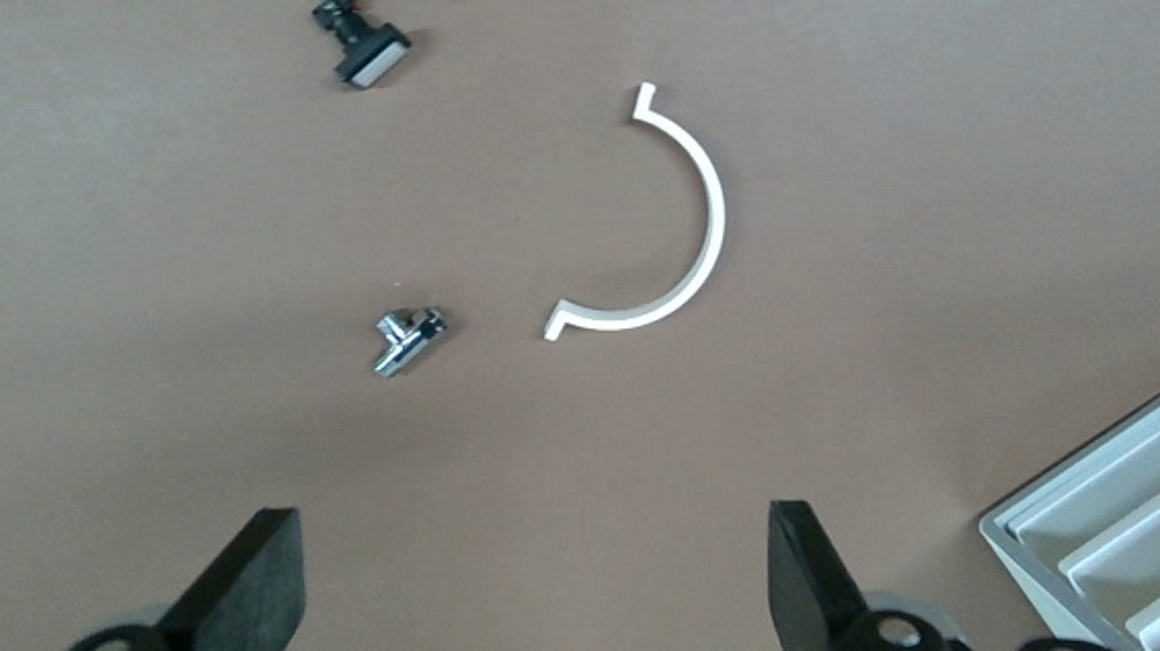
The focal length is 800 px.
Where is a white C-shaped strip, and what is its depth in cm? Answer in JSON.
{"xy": [567, 315], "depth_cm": 56.9}
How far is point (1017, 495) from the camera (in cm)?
60.4
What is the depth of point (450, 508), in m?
0.603
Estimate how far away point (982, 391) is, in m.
0.599
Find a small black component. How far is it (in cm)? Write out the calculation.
Position in the image: (374, 50)
Endpoints: (319, 3), (387, 71)
Size in the image = √((387 - 319)² + (71 - 3)²) = 96 px
Real size ≈ 6.6 cm
Distance = focal length · real size / size in the image = 800 · 6.6 / 96 = 55.0 cm
